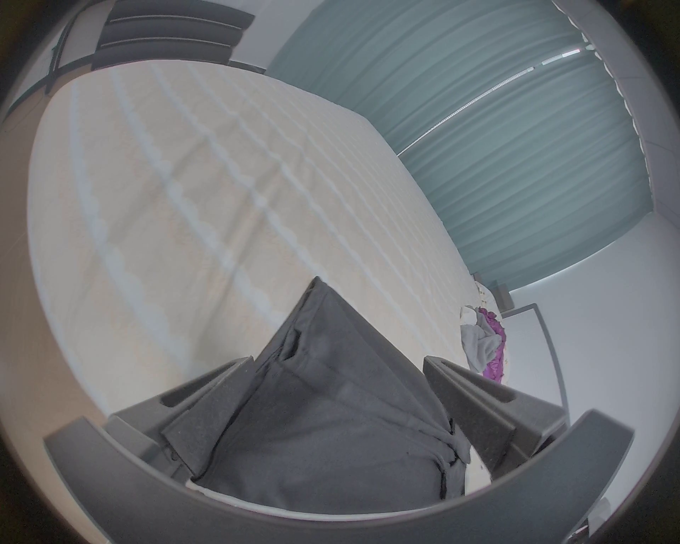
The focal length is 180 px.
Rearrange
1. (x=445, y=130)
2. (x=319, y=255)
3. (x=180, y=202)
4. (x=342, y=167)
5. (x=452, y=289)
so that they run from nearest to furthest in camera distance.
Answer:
(x=180, y=202) → (x=319, y=255) → (x=342, y=167) → (x=452, y=289) → (x=445, y=130)

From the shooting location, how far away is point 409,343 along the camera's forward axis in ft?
0.952

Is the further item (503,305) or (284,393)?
(503,305)

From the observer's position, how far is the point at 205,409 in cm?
4.8

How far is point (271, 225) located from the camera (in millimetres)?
193

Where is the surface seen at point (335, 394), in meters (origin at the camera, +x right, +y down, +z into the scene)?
(-0.004, 0.117, 0.157)

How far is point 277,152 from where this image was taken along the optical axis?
0.803ft

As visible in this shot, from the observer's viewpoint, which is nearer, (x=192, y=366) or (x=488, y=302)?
(x=192, y=366)

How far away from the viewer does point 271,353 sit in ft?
0.459

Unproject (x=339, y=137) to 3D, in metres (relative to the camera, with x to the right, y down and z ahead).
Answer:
(0.001, -0.392, 0.462)

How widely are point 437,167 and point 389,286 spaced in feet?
4.684

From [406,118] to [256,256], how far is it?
1.611m

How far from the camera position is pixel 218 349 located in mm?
117

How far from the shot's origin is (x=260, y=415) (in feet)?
0.353

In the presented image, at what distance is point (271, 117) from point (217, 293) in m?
0.343

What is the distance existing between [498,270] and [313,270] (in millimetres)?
1971

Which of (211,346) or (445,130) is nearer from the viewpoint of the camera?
(211,346)

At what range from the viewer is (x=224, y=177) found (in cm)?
16.8

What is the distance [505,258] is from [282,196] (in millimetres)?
1950

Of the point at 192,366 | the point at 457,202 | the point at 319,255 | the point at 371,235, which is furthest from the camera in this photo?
the point at 457,202

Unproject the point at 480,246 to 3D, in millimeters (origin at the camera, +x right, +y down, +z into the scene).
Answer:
(1267, -233, 1395)

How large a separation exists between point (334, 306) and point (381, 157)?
0.783 metres

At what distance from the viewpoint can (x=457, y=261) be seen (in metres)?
0.989
